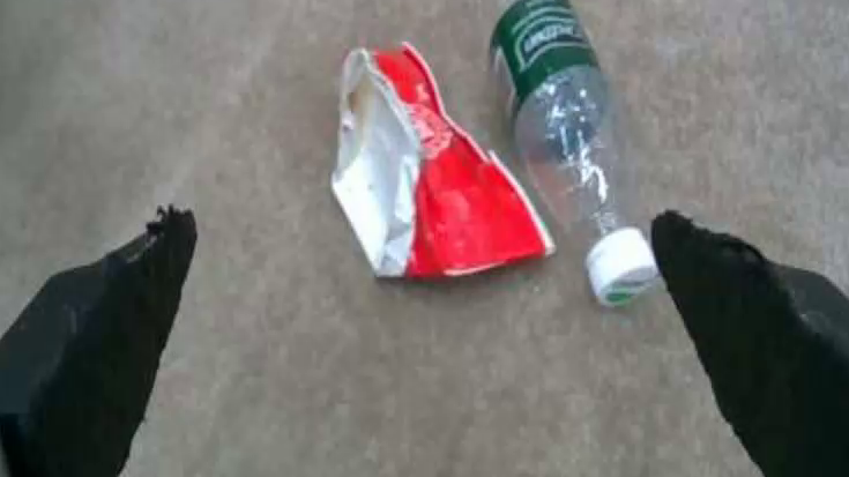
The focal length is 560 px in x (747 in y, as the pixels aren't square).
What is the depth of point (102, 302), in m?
0.090
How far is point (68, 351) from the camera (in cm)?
8.2
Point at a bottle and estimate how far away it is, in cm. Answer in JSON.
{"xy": [542, 56], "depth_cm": 31.7}
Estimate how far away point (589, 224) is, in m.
0.292
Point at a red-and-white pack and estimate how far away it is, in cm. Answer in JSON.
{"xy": [434, 206], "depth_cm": 30.4}
